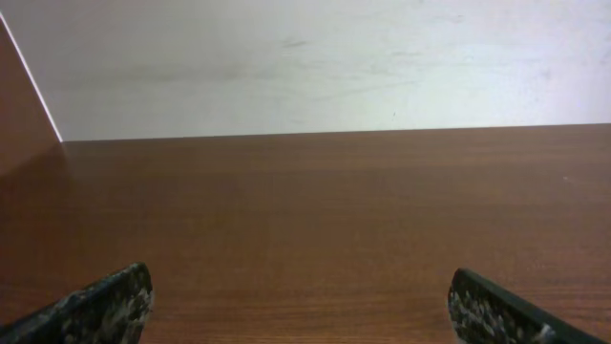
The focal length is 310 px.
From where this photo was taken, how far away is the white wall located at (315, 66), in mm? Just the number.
560

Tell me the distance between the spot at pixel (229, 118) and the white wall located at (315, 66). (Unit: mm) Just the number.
196

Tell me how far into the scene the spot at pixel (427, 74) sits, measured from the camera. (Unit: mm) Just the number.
560

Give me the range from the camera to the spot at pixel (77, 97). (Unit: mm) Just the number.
604

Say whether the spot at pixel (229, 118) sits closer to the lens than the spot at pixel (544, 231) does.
Nope.

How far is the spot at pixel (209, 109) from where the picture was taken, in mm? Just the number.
608

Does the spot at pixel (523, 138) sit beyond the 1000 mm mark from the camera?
Nope.

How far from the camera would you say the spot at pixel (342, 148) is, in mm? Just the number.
558

